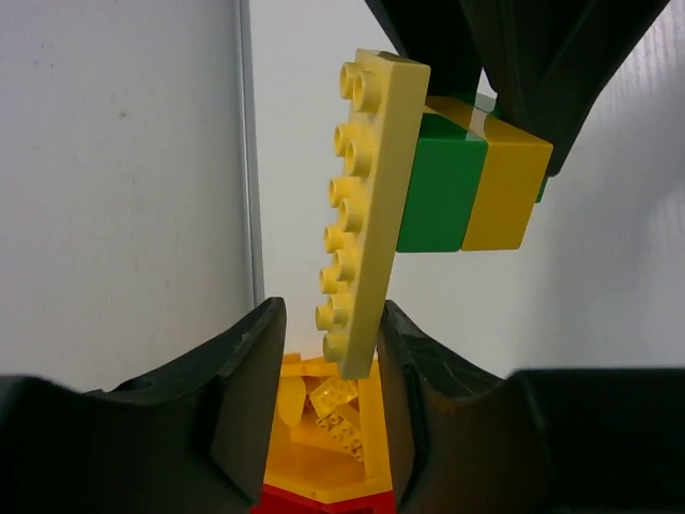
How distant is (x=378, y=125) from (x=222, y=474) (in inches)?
3.15

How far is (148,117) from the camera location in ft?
1.618

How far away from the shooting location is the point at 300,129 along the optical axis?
1.598ft

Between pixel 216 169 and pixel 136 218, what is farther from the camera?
pixel 216 169

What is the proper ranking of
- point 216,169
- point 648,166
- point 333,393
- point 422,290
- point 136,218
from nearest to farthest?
point 648,166 < point 422,290 < point 333,393 < point 136,218 < point 216,169

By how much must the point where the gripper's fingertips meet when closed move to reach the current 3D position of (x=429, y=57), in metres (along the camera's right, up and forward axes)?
(0.037, 0.093, 0.006)

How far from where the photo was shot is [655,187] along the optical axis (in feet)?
0.906

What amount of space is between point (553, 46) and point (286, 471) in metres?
0.425

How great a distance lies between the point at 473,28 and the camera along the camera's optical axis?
0.110 metres

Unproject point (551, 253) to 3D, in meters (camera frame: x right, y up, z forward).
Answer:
(0.158, 0.007, 0.319)

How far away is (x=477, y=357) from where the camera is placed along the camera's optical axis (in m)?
0.359

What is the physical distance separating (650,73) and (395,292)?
0.258 meters

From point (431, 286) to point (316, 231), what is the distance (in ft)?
0.510

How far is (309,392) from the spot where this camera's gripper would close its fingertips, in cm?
32.4

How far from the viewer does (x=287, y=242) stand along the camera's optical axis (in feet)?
1.662

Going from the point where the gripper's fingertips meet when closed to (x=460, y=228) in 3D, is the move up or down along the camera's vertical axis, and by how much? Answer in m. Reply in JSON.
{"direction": "up", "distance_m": 0.026}

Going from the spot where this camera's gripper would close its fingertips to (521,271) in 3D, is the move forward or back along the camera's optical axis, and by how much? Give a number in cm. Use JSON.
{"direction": "forward", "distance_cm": 18.4}

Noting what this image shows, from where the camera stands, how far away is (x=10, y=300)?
1.279 ft

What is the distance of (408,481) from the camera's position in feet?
0.228

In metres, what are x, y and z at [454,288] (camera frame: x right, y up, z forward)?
(0.097, -0.023, 0.371)

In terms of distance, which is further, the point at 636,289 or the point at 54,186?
the point at 54,186

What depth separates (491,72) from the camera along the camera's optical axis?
0.118 m

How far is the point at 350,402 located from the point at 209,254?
267mm

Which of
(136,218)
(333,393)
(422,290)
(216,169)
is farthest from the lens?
(216,169)

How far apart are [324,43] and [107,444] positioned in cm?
48.8

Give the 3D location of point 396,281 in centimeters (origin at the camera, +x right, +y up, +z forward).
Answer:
(5.0, -1.8, 41.0)

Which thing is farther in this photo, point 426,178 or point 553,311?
point 553,311
